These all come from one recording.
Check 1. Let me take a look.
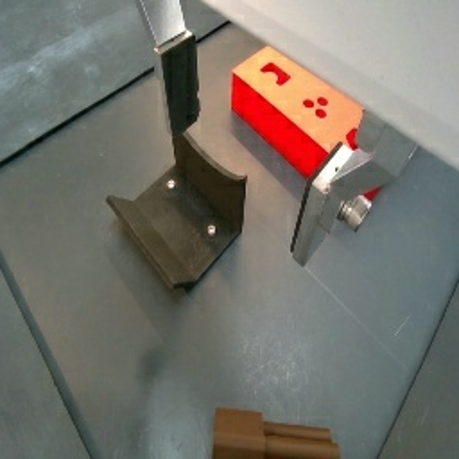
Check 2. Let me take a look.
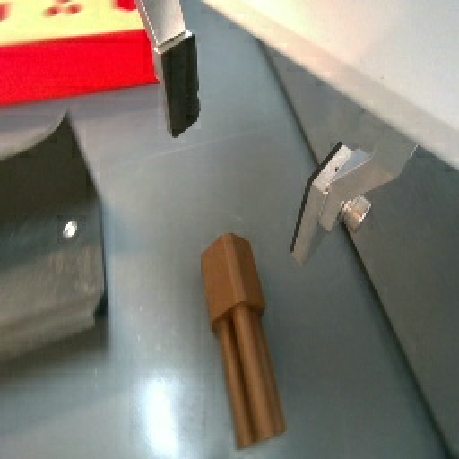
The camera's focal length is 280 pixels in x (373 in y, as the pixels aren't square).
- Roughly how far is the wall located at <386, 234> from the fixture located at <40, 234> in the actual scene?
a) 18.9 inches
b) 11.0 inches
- b
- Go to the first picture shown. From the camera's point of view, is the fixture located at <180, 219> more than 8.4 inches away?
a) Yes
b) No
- a
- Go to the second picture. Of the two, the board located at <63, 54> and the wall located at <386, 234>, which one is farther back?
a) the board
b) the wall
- a
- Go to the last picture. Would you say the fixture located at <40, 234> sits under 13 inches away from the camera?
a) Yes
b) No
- a
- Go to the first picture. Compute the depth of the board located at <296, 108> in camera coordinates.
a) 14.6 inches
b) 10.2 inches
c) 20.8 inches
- a
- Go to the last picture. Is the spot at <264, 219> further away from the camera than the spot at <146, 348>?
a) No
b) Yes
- b
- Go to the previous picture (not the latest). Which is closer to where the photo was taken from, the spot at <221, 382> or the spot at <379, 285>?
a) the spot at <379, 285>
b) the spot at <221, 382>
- b
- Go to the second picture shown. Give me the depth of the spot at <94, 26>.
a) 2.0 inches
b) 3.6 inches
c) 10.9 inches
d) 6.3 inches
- c
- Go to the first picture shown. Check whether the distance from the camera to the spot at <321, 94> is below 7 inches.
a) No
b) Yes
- a
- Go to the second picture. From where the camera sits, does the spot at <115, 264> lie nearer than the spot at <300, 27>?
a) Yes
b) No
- b
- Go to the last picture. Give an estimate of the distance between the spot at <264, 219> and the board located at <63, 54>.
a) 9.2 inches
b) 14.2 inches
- a
